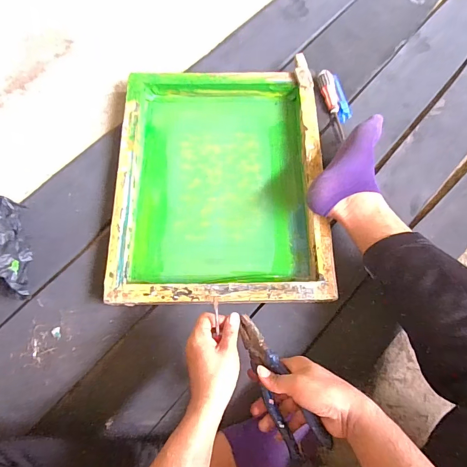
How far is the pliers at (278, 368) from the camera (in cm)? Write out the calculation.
Edge pixels: (240, 330), (300, 455)
Physical size across the view ≈ 19.3 cm
Size in pixels = sqrt((300 - 240)^2 + (455 - 330)^2) = 139 px
Focal length ≈ 340 px
Distance from the camera = focal length * physical size / size in pixels = 340 * 19.3 / 139 = 47.2 cm
